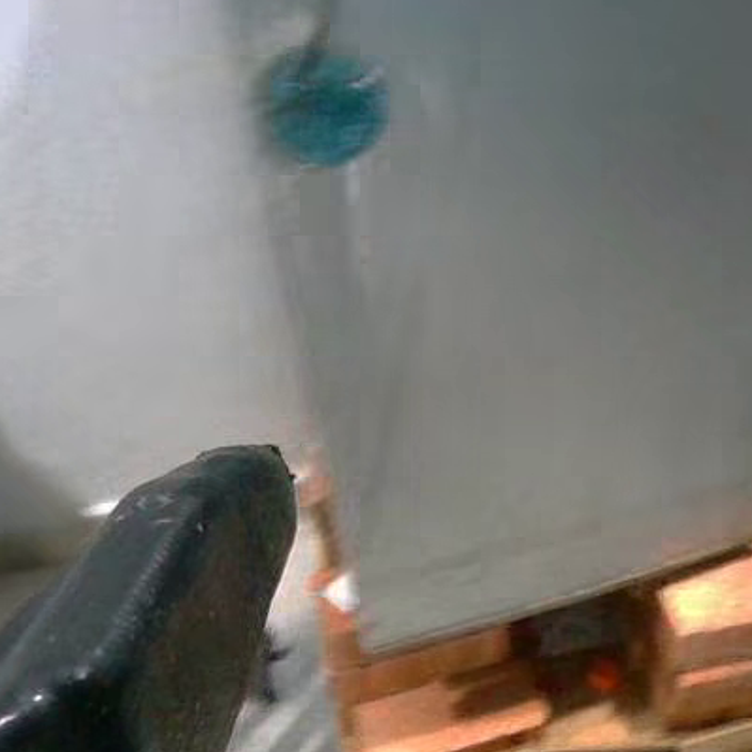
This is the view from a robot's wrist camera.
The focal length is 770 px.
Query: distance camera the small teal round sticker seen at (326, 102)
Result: 458 millimetres
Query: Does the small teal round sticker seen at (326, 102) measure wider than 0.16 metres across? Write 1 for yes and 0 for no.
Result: 0
